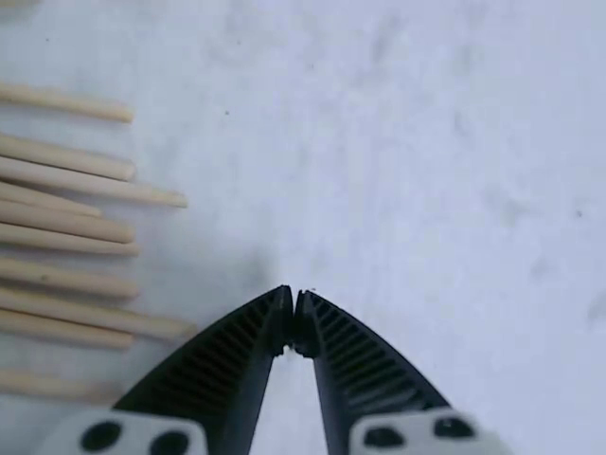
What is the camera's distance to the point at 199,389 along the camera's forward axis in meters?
0.088

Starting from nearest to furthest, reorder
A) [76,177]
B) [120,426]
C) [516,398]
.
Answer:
[120,426] → [76,177] → [516,398]

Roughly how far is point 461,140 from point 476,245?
4.1cm

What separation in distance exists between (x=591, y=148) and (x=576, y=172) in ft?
0.048

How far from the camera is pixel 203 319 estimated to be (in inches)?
5.39

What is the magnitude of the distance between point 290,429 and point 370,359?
6.5 cm

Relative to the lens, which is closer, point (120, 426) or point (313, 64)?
point (120, 426)

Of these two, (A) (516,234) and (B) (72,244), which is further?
(A) (516,234)

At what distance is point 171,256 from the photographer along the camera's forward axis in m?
0.134

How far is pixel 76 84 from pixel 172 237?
0.053 meters

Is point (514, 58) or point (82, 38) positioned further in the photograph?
point (514, 58)

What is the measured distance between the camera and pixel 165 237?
13.3cm

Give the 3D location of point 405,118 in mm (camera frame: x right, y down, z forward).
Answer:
(40, -38, 160)

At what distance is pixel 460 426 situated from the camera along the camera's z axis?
0.076m

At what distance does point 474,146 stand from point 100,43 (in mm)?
137

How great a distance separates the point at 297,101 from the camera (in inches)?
5.87

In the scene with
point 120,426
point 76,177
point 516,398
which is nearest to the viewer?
point 120,426

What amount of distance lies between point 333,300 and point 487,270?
6.6 cm

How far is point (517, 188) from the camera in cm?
17.5

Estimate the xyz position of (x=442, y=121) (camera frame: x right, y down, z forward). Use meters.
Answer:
(0.056, -0.038, 0.165)

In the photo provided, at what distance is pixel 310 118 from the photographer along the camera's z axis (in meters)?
0.150

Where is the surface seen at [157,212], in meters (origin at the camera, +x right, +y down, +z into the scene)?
(-0.043, -0.002, 0.133)

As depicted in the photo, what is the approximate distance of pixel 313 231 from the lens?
148mm
